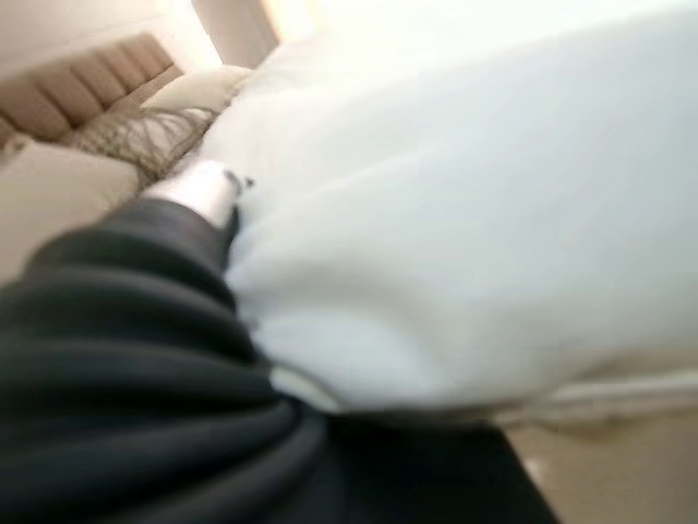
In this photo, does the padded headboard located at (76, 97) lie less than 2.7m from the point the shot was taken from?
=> Yes
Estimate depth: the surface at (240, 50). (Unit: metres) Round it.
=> Approximately 2.8m
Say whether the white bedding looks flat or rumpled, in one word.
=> Rumpled
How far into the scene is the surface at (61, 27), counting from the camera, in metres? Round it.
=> Approximately 1.4m
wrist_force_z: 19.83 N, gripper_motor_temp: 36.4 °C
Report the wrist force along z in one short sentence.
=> The wrist force along z is 19.83 N.
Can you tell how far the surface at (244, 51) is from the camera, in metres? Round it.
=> Approximately 2.8m
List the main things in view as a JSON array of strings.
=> ["headboard", "pillows", "white bedding", "black sleeve"]
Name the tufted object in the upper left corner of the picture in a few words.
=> A padded beige-brown headboard
